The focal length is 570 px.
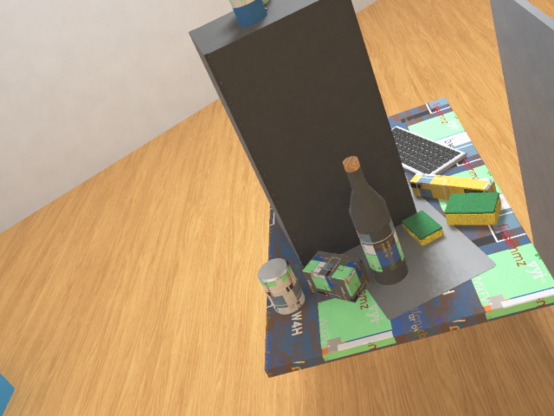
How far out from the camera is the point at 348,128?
48.52 inches

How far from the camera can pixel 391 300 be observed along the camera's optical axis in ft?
3.926

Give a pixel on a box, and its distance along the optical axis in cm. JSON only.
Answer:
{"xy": [448, 185], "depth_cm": 136.0}

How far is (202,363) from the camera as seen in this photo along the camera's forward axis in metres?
2.352

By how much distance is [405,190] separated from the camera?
1.344 meters

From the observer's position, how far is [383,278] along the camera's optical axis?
1.228 metres

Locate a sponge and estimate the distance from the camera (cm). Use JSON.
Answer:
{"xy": [473, 209], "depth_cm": 126.9}

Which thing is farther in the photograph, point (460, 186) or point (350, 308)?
point (460, 186)

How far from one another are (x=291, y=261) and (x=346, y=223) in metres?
0.184

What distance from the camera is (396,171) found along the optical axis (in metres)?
1.314

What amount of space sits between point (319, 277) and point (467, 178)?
0.431 metres

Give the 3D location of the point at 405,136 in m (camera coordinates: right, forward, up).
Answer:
(0.374, 1.673, 0.208)

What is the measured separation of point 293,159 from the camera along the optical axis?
1.231 metres

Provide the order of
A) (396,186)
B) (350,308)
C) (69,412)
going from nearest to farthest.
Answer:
(350,308)
(396,186)
(69,412)

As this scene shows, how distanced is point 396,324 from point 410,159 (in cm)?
57.1

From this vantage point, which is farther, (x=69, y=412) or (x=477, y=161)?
(x=69, y=412)

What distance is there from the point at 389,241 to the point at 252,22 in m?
0.515

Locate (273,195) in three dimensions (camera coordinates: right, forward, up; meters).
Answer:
(-0.009, 1.262, 0.028)

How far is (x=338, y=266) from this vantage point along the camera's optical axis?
48.70 inches
